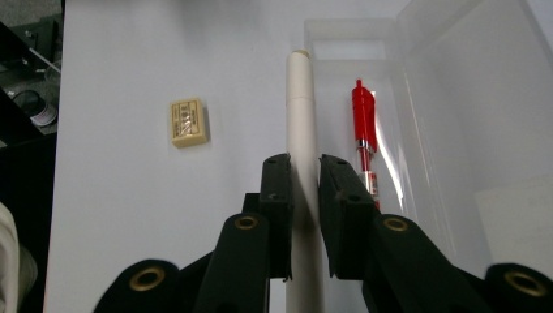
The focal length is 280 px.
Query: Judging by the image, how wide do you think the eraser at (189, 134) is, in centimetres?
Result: 2.3 centimetres
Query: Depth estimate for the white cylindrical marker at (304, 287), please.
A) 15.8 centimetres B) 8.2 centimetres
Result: B
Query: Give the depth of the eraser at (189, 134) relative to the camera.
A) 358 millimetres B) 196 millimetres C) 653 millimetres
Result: B
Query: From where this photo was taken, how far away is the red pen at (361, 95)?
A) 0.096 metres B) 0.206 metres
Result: B
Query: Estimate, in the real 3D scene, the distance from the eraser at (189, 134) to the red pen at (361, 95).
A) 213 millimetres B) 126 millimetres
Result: B
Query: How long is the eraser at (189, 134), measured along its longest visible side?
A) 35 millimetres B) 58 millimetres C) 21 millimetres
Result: A
